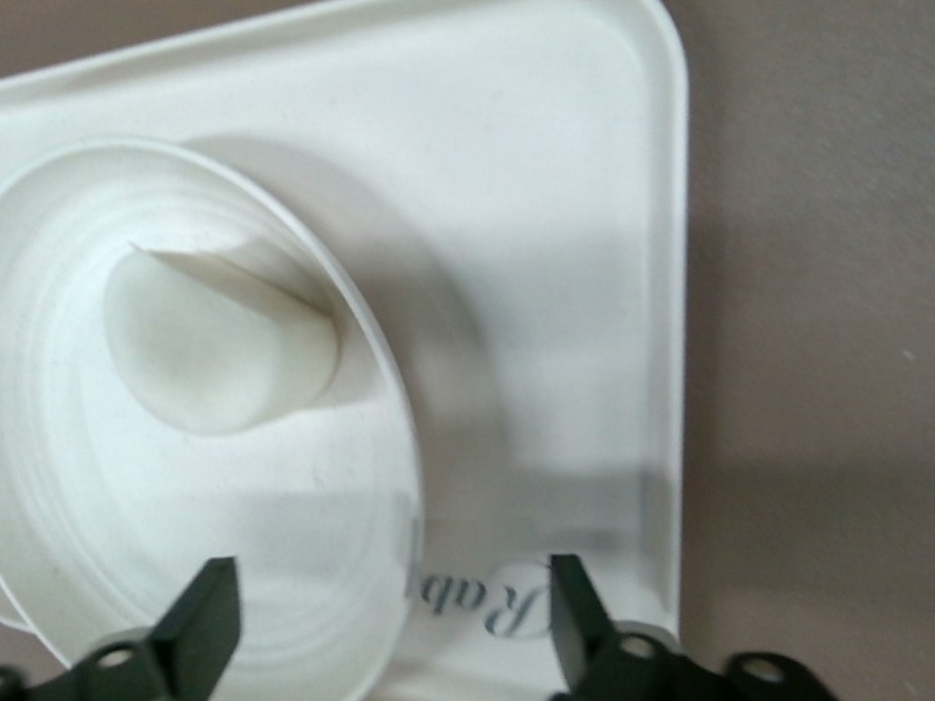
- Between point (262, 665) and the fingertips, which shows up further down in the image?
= point (262, 665)
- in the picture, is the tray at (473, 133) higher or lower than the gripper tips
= higher
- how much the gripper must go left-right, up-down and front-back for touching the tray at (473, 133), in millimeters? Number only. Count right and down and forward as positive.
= [21, -116, 6]
